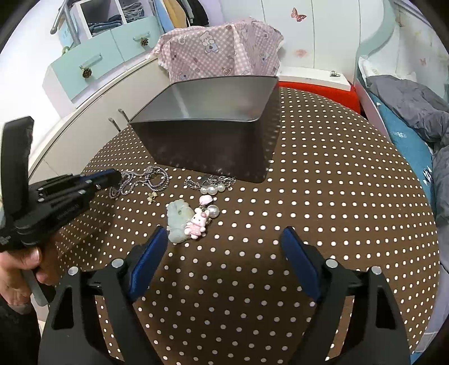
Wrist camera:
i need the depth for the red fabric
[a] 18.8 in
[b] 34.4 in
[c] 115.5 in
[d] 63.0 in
b
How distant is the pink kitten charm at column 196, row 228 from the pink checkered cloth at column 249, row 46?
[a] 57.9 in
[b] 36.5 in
b
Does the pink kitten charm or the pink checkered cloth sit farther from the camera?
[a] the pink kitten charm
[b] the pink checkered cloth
b
